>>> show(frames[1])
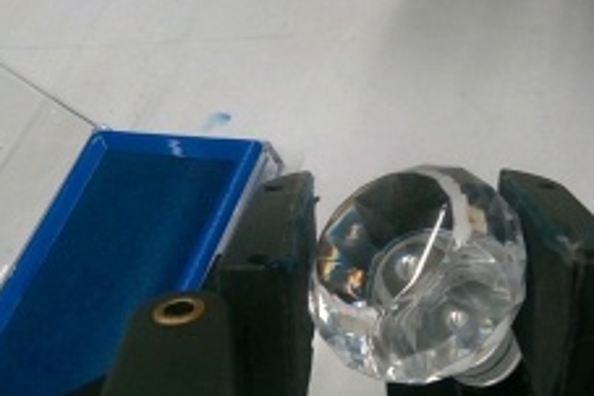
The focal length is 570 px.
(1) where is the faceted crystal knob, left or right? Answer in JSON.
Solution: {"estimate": "right"}
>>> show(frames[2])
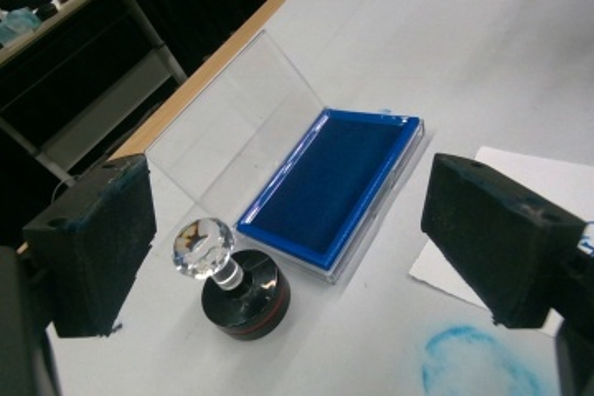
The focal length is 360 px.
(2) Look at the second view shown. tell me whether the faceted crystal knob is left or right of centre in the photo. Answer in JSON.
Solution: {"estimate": "left"}
